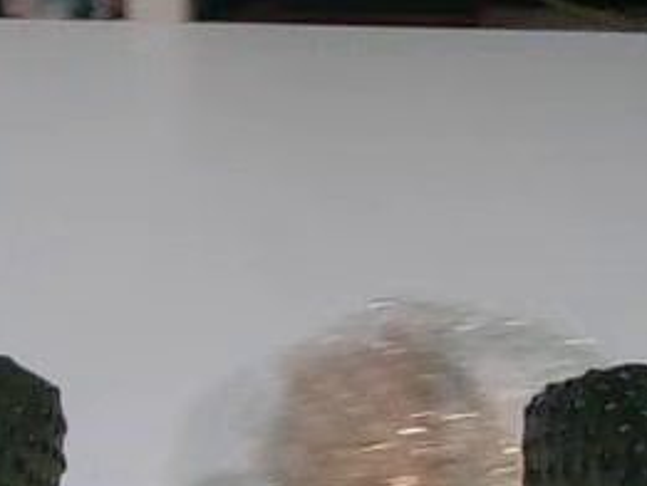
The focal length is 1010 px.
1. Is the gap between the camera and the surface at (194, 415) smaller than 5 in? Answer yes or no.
no
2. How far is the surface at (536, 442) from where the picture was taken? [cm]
10.7 cm
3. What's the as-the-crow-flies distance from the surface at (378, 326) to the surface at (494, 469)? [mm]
48 mm
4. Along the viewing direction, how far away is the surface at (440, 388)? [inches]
6.5 in
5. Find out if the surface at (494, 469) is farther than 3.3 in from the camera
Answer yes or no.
yes
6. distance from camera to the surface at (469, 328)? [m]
0.185 m
